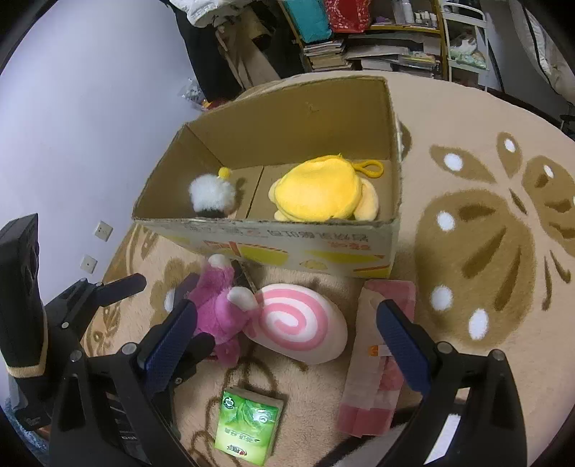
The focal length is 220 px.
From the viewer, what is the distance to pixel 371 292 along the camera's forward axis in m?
0.169

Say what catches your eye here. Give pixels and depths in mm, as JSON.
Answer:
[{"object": "yellow plush", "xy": [323, 190], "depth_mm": 187}, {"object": "white fluffy toy", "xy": [210, 196], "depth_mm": 249}, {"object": "pink swirl cushion", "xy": [302, 323], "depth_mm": 147}, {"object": "cardboard box", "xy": [288, 248], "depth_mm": 154}]

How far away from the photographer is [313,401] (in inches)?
6.27

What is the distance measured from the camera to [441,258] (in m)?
0.168

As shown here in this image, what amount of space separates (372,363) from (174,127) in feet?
4.425

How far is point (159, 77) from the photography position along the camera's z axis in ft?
2.652

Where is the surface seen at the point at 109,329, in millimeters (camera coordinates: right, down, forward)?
(-347, 177, 300)

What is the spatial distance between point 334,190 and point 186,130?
20.8 cm

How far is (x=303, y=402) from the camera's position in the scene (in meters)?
0.162

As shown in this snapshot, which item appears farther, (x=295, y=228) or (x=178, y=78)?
(x=178, y=78)

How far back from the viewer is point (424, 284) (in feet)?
0.549

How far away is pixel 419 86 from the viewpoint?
0.285 meters

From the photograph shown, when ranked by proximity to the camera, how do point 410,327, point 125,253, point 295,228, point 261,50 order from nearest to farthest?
point 410,327
point 295,228
point 125,253
point 261,50

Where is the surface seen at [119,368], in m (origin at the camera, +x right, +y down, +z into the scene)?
(-0.059, 0.046, 0.050)

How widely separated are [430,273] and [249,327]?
163 mm

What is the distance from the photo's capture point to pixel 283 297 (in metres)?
0.163

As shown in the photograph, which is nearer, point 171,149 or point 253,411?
point 253,411

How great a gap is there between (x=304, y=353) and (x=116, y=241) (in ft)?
4.177
